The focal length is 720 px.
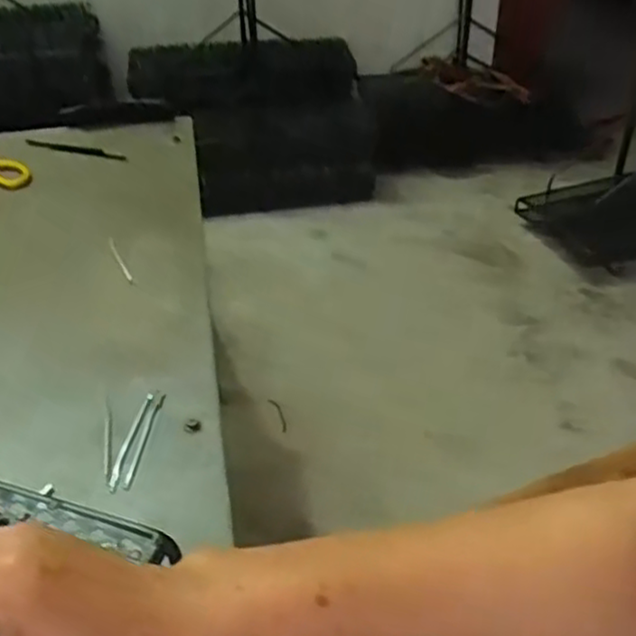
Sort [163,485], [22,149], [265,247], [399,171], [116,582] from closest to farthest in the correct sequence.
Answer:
[116,582] → [163,485] → [22,149] → [265,247] → [399,171]

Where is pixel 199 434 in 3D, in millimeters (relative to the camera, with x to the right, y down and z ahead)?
(-97, 95, 580)

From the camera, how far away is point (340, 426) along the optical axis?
4.596ft

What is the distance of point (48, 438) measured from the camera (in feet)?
1.911

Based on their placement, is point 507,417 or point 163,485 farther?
point 507,417

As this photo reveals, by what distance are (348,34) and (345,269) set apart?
1113mm

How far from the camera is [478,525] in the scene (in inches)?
13.33

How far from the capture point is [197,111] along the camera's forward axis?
6.473 ft

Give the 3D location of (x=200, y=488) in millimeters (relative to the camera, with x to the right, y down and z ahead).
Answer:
(-88, 127, 531)

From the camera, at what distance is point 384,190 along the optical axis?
2.203 metres

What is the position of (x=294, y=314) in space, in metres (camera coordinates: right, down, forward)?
(-0.054, -0.007, 1.614)

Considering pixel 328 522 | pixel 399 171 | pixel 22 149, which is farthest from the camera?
pixel 399 171

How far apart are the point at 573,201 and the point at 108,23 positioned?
1.578 meters

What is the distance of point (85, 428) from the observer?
1.950 feet

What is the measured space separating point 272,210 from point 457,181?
1.921 ft

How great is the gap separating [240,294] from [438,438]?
534mm

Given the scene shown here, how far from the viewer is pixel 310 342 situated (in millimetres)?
1539

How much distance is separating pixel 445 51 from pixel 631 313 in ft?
4.379

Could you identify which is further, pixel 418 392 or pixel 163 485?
pixel 418 392

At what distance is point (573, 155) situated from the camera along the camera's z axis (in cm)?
221.6

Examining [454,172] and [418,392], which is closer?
[418,392]

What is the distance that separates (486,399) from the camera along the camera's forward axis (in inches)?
58.99

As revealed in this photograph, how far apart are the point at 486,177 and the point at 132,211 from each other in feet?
5.116
